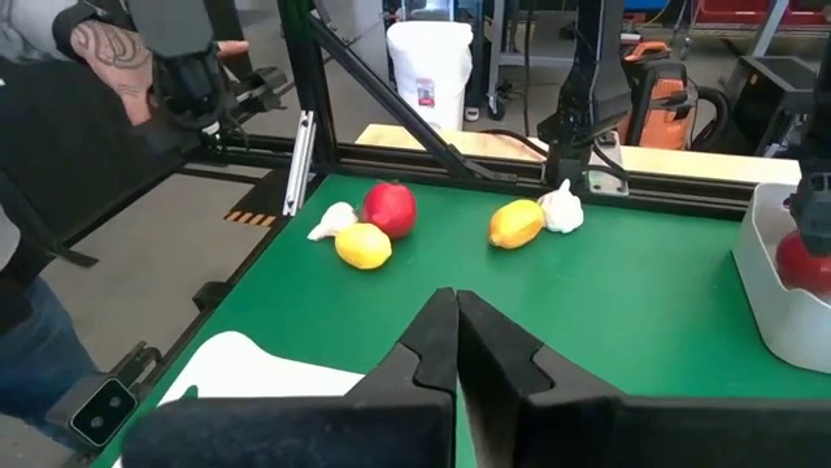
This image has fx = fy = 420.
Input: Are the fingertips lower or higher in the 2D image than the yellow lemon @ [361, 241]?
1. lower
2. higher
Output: 1
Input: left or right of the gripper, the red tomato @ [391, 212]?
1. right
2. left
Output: 2
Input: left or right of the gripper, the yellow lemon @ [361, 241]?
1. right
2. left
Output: 2
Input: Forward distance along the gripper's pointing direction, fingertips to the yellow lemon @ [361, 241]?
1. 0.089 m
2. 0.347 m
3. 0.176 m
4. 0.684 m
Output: 2
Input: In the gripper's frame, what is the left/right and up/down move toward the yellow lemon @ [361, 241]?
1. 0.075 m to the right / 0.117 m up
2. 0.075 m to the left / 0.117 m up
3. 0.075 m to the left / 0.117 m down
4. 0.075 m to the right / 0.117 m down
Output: 3
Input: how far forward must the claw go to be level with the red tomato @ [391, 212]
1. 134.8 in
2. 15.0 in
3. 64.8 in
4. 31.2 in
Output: 2
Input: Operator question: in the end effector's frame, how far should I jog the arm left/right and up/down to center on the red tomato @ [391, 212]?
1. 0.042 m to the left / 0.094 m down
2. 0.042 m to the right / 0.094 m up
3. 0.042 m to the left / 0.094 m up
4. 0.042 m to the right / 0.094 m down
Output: 1
